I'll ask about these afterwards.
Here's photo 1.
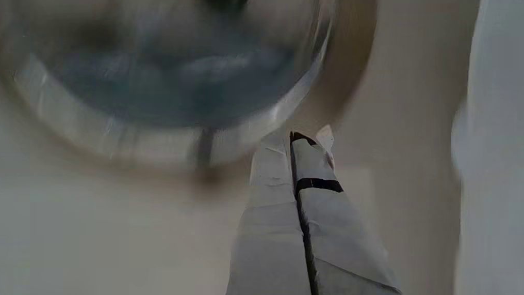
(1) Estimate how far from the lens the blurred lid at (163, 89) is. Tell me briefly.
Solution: It's 10.6 inches away.
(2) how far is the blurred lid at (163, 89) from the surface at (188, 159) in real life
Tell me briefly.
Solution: Looks like 2.3 inches.
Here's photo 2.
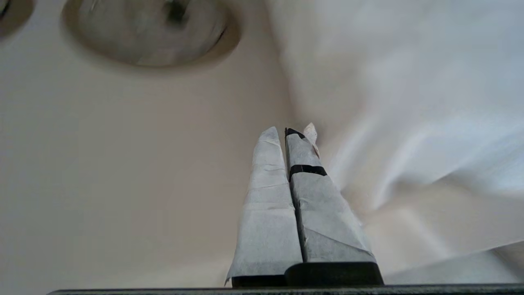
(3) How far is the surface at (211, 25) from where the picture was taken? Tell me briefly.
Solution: The surface at (211, 25) sits about 19.6 inches away.
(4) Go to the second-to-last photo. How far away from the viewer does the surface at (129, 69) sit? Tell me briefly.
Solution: Estimated at 10.3 inches.
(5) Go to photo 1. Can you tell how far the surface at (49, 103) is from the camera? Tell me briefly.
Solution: Roughly 10.3 inches.
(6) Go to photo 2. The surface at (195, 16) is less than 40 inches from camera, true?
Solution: Yes
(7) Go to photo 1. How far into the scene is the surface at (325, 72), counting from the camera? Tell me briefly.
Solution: 10.9 inches from the camera.
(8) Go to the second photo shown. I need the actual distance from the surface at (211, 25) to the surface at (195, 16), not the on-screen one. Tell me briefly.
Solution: They're about 1.3 inches apart.
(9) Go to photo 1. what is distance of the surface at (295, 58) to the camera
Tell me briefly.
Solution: Looks like 10.7 inches.
